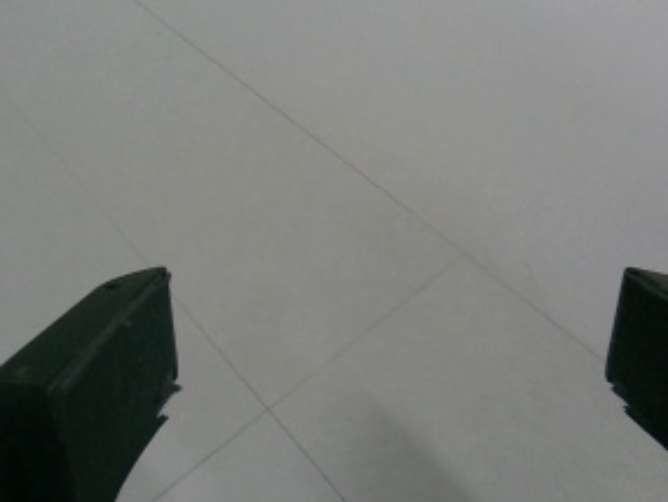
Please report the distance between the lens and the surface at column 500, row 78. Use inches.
approximately 10.8 inches
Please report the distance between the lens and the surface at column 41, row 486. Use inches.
approximately 2.5 inches
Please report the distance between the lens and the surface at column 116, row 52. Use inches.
approximately 10.7 inches
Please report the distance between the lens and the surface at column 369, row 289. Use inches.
approximately 7.3 inches
